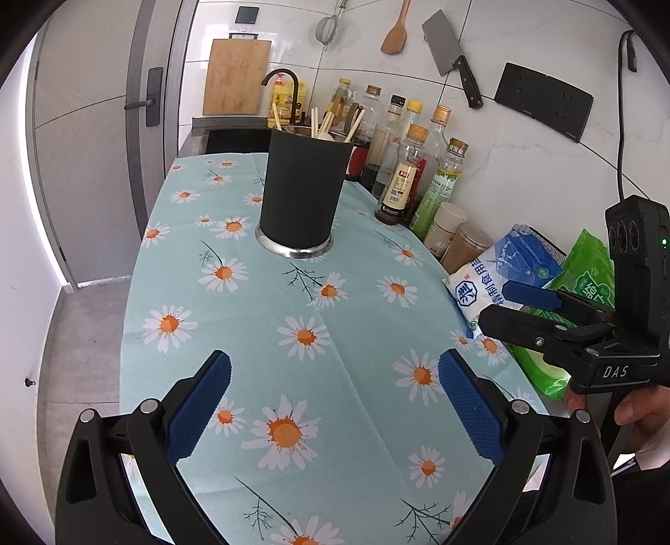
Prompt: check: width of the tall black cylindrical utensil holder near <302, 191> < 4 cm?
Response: no

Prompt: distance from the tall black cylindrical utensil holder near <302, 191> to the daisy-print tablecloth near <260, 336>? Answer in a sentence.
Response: The segment joining the tall black cylindrical utensil holder near <302, 191> and the daisy-print tablecloth near <260, 336> has a length of 17.4 cm.

